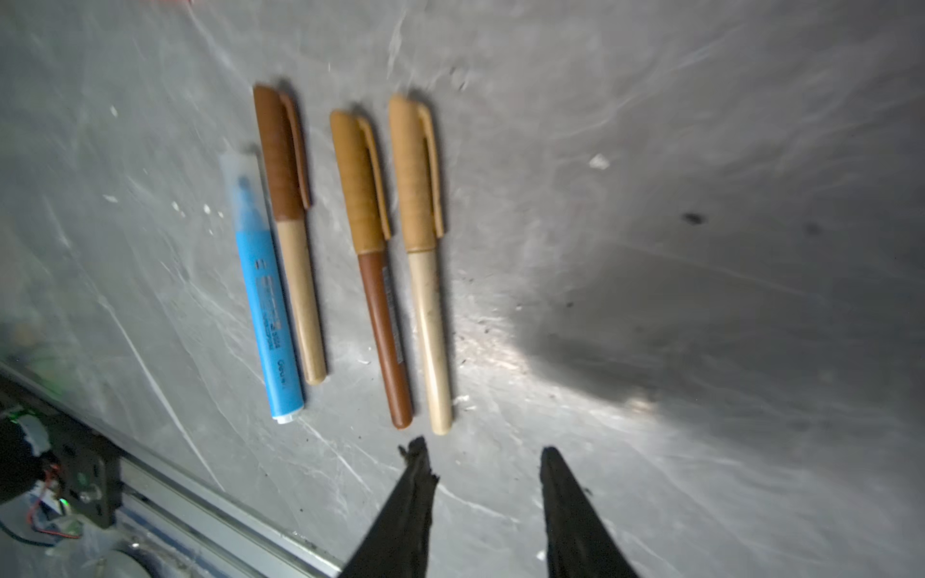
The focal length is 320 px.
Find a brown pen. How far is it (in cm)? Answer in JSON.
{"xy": [354, 145], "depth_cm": 13.9}
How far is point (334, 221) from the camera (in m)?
0.161
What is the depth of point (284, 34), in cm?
15.4
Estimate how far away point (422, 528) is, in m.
0.085
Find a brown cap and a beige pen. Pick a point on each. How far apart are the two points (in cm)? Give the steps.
Brown cap: pixel (277, 117), depth ~ 15.0 cm
Beige pen: pixel (409, 115), depth ~ 13.0 cm
Gap in the image plane ~ 6.6 cm
Depth gap = 15.0 - 13.0 = 2.0 cm
Distance = sqrt(gap in the image plane**2 + depth gap**2) = sqrt(6.6**2 + 2.0**2) = 6.9 cm
